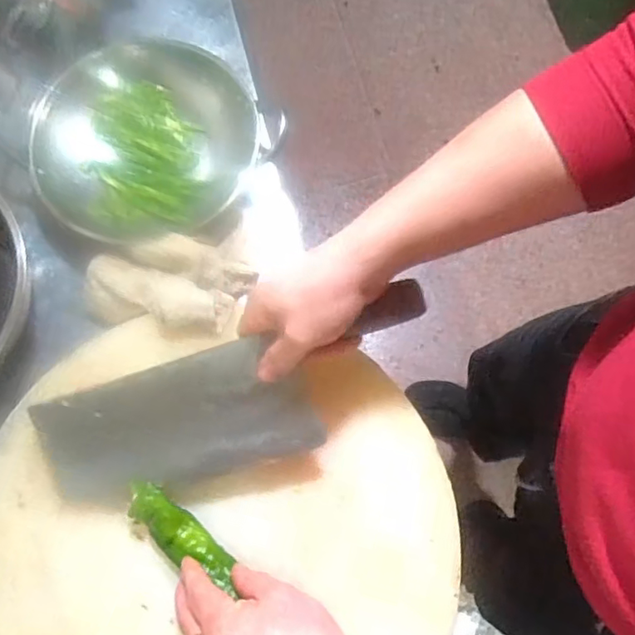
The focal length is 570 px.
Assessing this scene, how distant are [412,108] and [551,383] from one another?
114.9 cm

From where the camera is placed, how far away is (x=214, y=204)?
585mm

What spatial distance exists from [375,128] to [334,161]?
150 millimetres

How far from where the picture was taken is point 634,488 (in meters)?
0.323

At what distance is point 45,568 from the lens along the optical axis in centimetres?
48.7

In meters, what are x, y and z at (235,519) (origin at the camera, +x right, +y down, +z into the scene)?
(-0.071, 0.175, 0.498)

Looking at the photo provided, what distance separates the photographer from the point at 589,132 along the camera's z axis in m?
0.332

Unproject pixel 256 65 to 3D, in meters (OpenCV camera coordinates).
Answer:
(-0.154, -0.637, 1.446)

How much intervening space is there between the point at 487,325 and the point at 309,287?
3.429 feet

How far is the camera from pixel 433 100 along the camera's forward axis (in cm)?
153.3

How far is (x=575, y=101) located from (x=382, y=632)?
0.421m

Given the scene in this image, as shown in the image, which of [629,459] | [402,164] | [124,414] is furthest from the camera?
[402,164]

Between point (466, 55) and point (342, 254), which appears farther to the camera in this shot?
point (466, 55)

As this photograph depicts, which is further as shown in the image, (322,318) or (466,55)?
(466,55)

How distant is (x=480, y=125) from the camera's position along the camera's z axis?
37.8 centimetres

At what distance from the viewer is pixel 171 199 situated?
586 millimetres

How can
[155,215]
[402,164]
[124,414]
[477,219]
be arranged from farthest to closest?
[402,164] → [155,215] → [124,414] → [477,219]

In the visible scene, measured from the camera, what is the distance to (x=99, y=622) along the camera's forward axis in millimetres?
476

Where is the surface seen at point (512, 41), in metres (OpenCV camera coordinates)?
(0.536, -0.760, 1.574)

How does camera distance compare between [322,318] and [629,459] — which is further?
[322,318]

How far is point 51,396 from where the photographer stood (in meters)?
0.484

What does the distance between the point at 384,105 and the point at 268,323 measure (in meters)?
1.248

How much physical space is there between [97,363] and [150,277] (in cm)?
9.5
